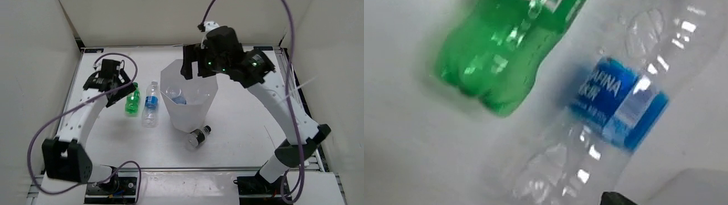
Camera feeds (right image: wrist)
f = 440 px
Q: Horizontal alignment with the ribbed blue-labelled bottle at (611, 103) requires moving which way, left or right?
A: Hmm, right.
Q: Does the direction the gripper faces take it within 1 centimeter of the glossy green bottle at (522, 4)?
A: no
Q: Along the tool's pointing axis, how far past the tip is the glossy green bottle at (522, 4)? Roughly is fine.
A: Still 13 centimeters.
